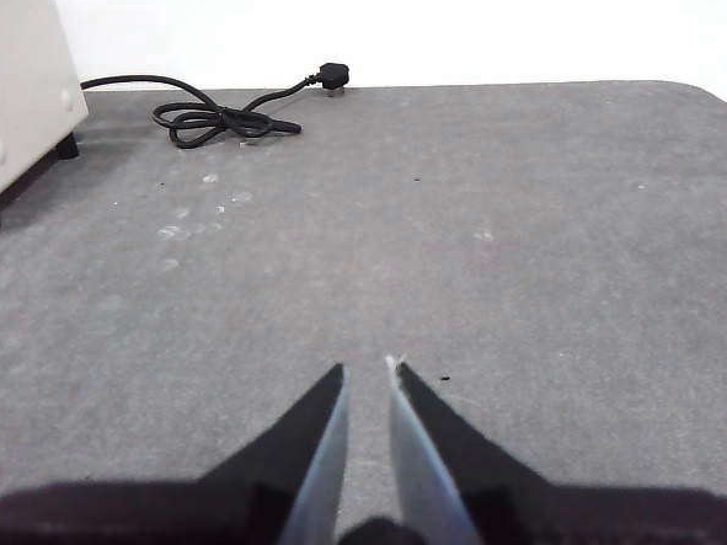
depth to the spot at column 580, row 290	35 cm.
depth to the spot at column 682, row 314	33 cm.
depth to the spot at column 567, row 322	32 cm.
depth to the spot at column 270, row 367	30 cm.
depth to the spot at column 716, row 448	25 cm.
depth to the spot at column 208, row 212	45 cm.
